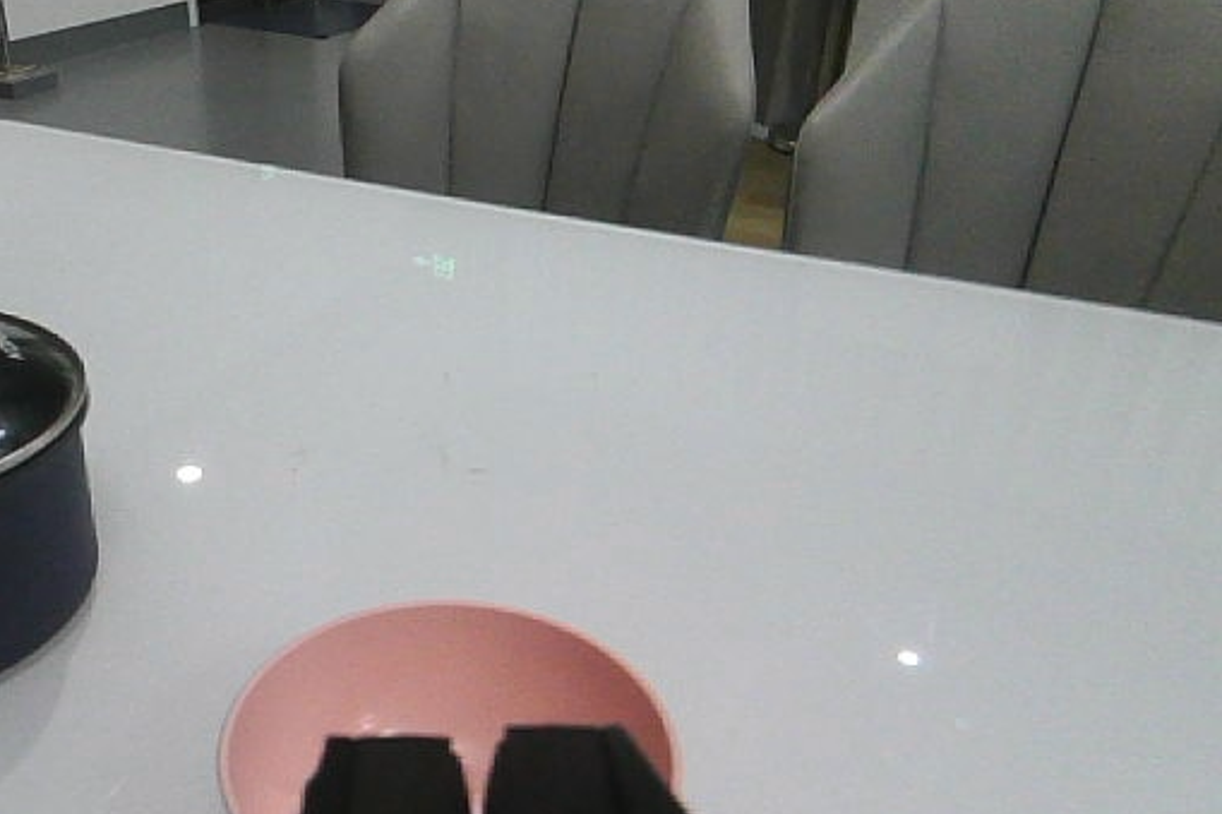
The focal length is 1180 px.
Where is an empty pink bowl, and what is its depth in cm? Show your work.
Location: (445, 697)
Edge pixels: (220, 758), (636, 676)
Size in pixels = √((636 − 220)² + (758 − 676)²) = 424 px
Physical size ≈ 13.6 cm
Distance = focal length × physical size ÷ size in pixels = 1180 × 13.6 ÷ 424 = 37.8 cm
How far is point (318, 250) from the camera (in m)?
0.86
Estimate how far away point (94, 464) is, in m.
0.59
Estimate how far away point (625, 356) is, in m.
0.71
